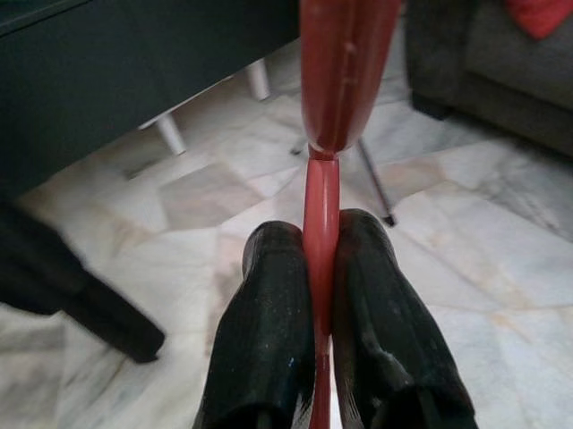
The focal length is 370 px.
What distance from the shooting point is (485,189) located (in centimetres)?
101.5

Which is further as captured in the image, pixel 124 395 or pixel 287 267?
pixel 124 395

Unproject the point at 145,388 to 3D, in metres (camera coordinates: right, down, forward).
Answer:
(-0.329, 0.390, 0.818)

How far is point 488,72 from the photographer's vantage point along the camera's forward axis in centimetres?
93.2

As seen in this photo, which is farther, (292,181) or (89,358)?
(292,181)

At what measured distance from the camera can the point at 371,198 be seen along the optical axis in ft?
3.419

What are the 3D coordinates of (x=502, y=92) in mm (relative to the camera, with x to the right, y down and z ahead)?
(551, -322, 953)

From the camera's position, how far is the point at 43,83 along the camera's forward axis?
2.763 feet

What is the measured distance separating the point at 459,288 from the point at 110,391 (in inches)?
32.85

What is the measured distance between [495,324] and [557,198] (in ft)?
1.374

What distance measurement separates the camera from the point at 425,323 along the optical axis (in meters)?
0.063

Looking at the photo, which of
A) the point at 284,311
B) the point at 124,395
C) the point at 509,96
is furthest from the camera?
the point at 509,96

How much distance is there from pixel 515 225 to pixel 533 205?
90mm

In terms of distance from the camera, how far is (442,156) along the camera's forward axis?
1.114m

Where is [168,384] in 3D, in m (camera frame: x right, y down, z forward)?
(-0.275, 0.381, 0.816)

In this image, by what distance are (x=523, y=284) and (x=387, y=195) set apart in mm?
396

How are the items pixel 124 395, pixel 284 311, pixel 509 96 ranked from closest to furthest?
pixel 284 311
pixel 124 395
pixel 509 96

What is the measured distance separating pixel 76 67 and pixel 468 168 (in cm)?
107.1

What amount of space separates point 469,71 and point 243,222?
74.6cm

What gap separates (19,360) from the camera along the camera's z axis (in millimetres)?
885

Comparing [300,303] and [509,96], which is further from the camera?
[509,96]

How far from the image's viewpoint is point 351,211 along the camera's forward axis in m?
0.093

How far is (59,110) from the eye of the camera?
0.881 m
